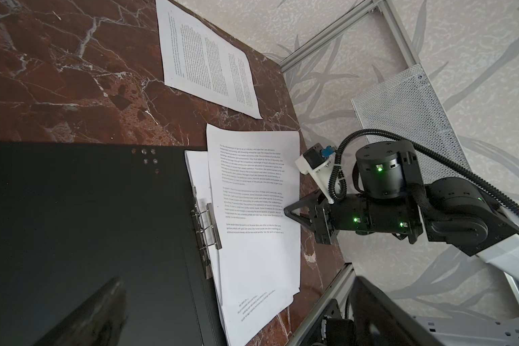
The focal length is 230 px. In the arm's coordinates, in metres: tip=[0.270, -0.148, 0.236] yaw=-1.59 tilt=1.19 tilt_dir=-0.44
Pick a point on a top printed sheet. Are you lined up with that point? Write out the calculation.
Top printed sheet: at (251, 183)
Going straight down, the gripper lands at: (75, 302)
Offset right in the picture ≈ 0.243 m
Offset up in the picture ≈ 0.197 m
Picture right, in the arm's axes = (cos(yaw), sin(yaw)) = (cos(-1.59), sin(-1.59)) = (-0.019, -1.000)
Picture up, in the arm's axes = (-sin(yaw), cos(yaw)) = (1.000, -0.019)
Move = offset right · picture right + offset up · picture up = 0.243 · (-0.019, -1.000) + 0.197 · (1.000, -0.019) = (0.192, -0.247) m
New position = tip + move = (0.270, -0.148) + (0.192, -0.247) = (0.462, -0.395) m
Length of the move = √(0.192² + (-0.247)²) = 0.313 m
Lined up (within 0.02 m)? 0.313 ≥ 0.02, so no
